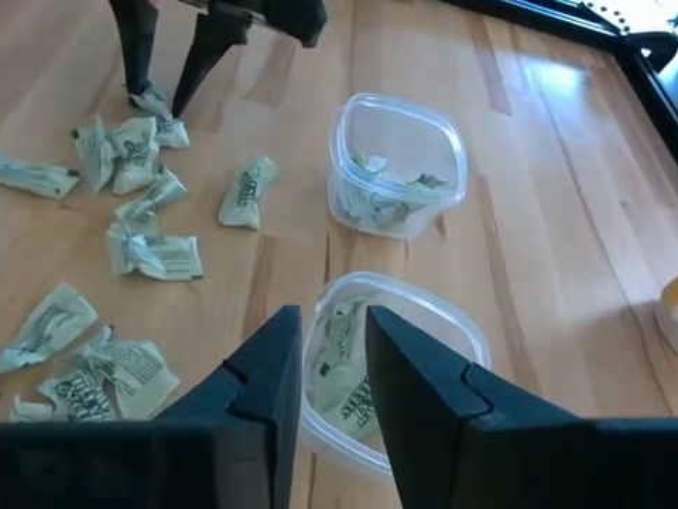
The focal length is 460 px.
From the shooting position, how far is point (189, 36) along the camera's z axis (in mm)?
386

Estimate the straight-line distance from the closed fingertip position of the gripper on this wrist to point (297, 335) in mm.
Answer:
23

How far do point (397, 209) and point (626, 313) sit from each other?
192mm

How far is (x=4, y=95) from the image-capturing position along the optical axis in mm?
290

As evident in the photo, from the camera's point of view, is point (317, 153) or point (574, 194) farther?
point (574, 194)

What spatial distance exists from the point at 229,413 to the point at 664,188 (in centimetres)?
51.9

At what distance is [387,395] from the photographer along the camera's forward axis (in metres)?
0.09

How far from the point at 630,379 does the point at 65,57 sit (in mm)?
454

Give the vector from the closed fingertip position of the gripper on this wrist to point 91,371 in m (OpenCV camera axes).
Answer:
(-0.114, 0.035, 0.091)

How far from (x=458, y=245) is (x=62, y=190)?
0.26m

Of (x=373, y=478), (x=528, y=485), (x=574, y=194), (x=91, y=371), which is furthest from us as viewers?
(x=574, y=194)

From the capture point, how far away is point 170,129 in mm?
302

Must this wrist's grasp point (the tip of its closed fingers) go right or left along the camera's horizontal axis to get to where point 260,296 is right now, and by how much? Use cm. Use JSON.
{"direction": "left", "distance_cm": 4.7}

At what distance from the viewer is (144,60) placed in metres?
0.31

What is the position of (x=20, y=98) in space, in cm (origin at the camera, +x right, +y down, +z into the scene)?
(-21.6, -10.6, 29.2)

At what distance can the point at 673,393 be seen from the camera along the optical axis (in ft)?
1.03

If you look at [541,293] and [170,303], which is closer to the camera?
[170,303]

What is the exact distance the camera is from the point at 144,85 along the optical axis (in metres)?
0.31

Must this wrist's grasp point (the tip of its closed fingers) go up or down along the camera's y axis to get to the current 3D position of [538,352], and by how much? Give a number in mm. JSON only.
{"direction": "down", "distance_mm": 44}

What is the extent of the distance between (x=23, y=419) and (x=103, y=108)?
21.6 centimetres

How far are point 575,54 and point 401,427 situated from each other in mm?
634

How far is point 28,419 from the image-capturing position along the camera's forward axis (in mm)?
190

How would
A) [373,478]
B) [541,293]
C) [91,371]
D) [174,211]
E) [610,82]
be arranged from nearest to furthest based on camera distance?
[91,371] < [373,478] < [174,211] < [541,293] < [610,82]

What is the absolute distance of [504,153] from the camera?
0.42m

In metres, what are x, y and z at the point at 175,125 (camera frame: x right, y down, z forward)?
(-0.112, -0.088, 0.306)

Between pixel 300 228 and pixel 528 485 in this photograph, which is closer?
pixel 528 485

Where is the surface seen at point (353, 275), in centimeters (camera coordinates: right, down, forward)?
(0.7, 1.0, 22.3)
